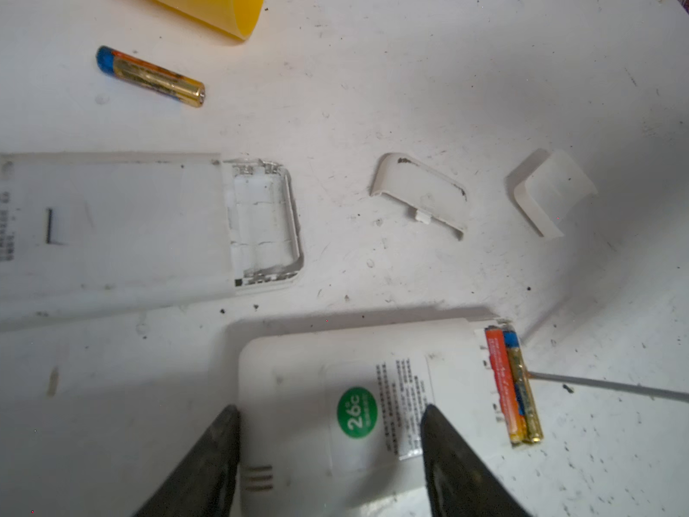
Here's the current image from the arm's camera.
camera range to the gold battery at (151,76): 4.7 in
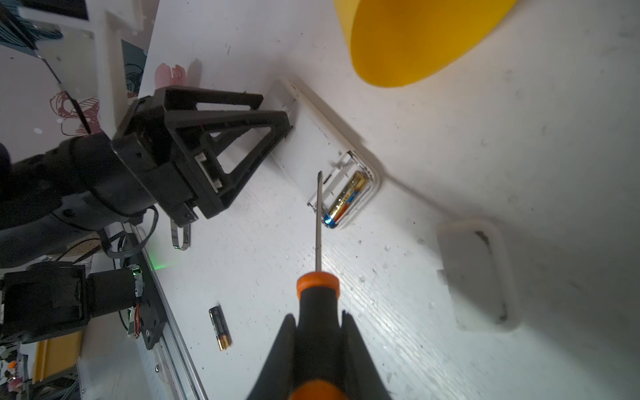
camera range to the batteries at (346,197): 6.1 in
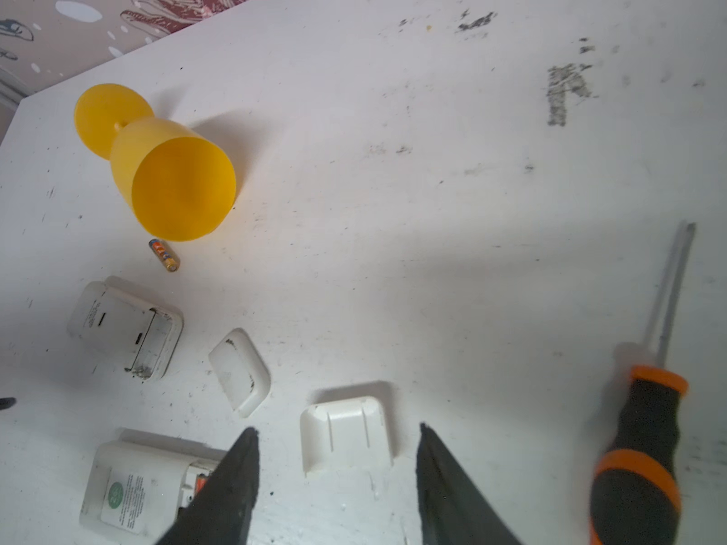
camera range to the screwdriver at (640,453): 5.4 in
